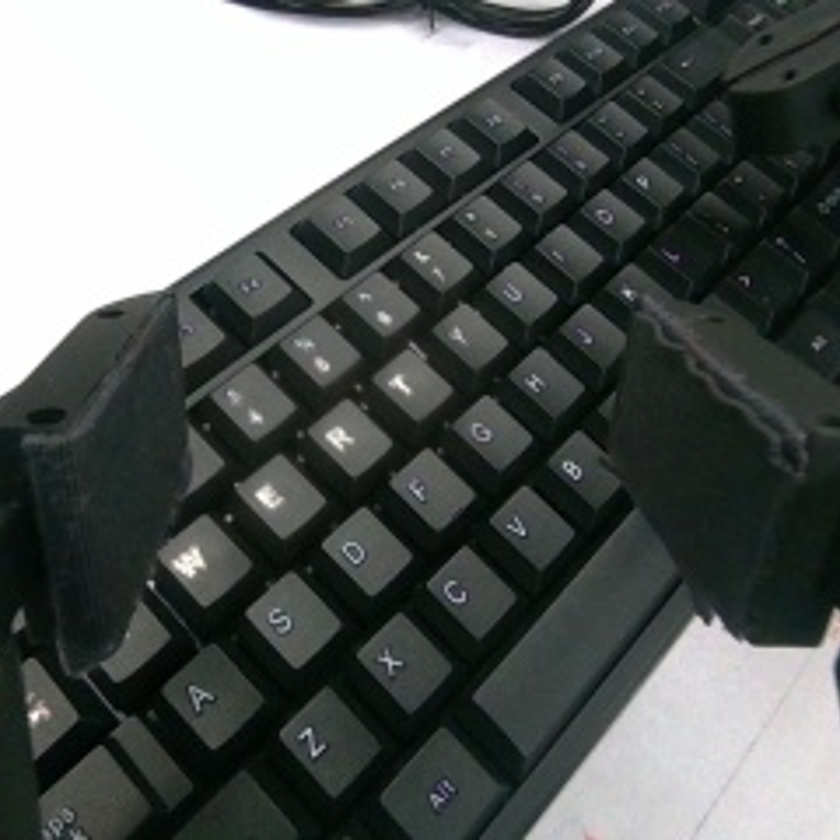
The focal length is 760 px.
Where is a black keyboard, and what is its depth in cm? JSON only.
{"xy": [414, 614], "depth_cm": 14.4}
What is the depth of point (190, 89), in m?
0.225
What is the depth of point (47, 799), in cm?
11.9
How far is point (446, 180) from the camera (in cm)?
19.1
